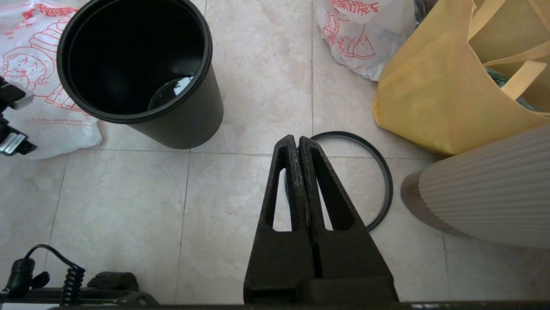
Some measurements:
the spot at x=474, y=258 depth value: 63.2 cm
proximity winner the spot at x=461, y=48 vs the spot at x=280, y=98: the spot at x=461, y=48
lens-to-spot at x=255, y=131 distance: 70.1 cm
the spot at x=175, y=41 vs the spot at x=111, y=119 depth delta: 18.3 cm
the spot at x=142, y=163 depth value: 68.3 cm
dist the spot at x=474, y=258 to the spot at x=461, y=48: 49.2 cm
